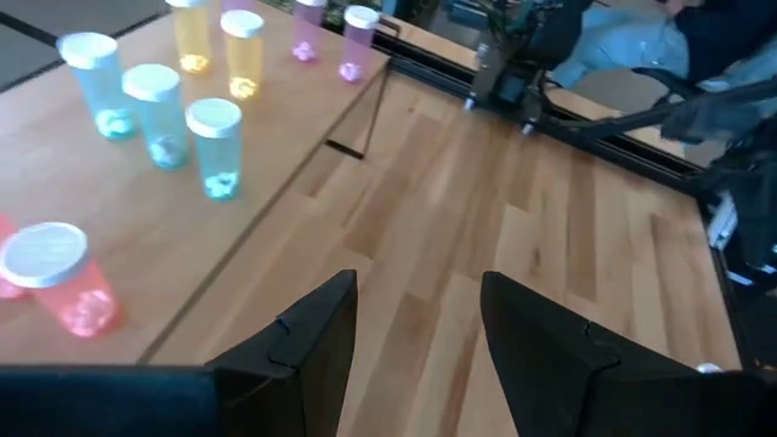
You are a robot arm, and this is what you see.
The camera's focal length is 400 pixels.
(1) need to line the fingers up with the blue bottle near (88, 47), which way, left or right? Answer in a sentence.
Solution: The side of the gripper that the blue bottle near (88, 47) is on is the left.
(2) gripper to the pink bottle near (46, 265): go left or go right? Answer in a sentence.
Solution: Horizontally, the pink bottle near (46, 265) is offset from the gripper to the left.
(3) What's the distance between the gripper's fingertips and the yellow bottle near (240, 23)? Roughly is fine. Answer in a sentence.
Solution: The gap from the gripper tips to the yellow bottle near (240, 23) is around 25 cm.
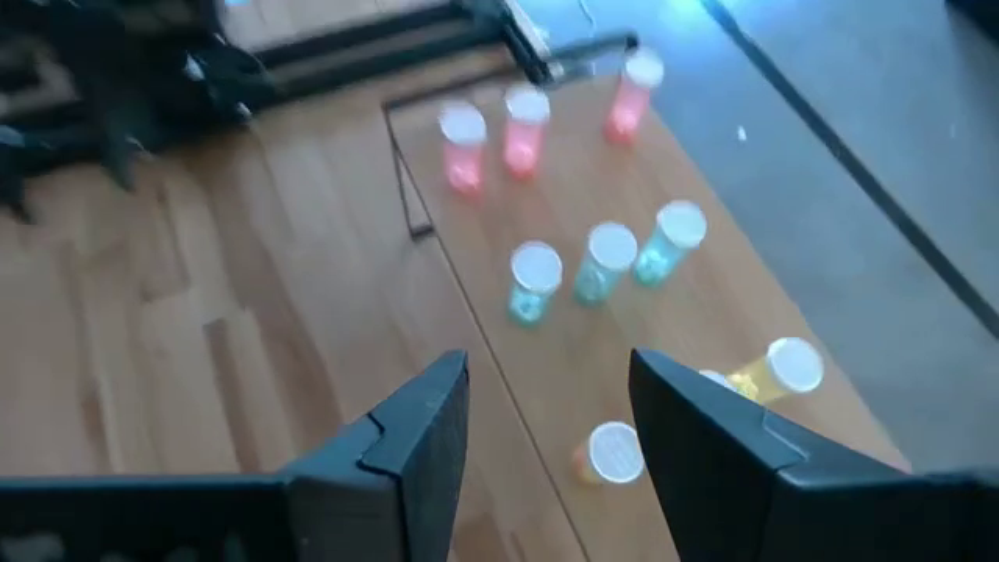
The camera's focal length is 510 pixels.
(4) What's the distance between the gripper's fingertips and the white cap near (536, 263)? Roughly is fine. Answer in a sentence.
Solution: The gap from the gripper tips to the white cap near (536, 263) is around 16 cm.
